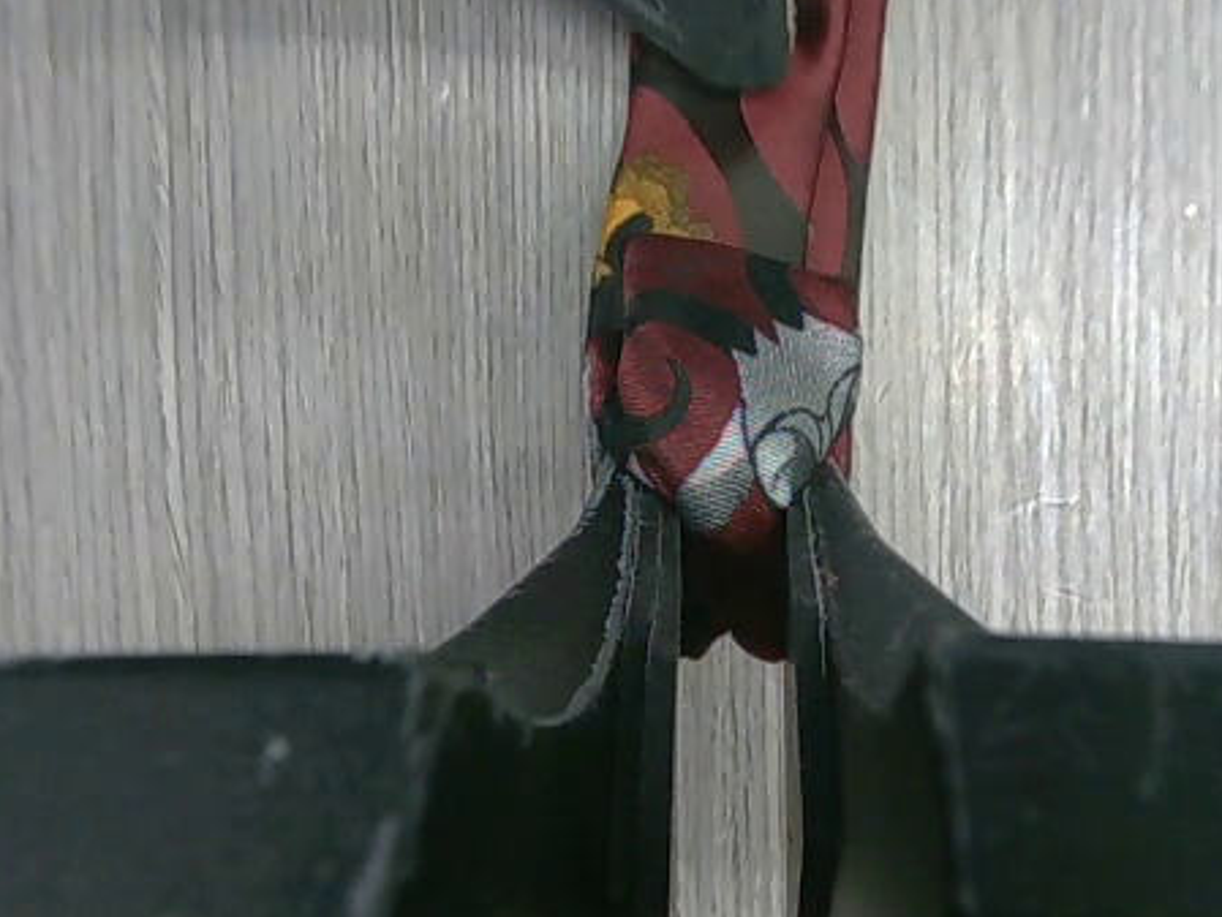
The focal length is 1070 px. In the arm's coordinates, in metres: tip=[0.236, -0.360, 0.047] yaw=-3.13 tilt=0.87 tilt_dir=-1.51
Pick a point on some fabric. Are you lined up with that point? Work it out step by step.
Fabric: pixel (719, 344)
Going straight down, the gripper lands at: (732, 474)
Offset right in the image ≈ 0.000 m
Offset up in the image ≈ 0.019 m
Image right, in the arm's axes = (cos(yaw), sin(yaw)) = (cos(-3.13), sin(-3.13)) = (-1.000, -0.012)
Image up, in the arm's axes = (-sin(yaw), cos(yaw)) = (0.012, -1.000)
Move = offset right × image right + offset up × image up = 0.000 × (-1.000, -0.012) + 0.019 × (0.012, -1.000) = (0.000, -0.019) m
New position = tip + move = (0.236, -0.360) + (0.000, -0.019) = (0.236, -0.379) m
Length of the move = √(0.000² + (-0.019)²) = 0.019 m
Lined up (within 0.02 m)? 0.019 < 0.02, so yes
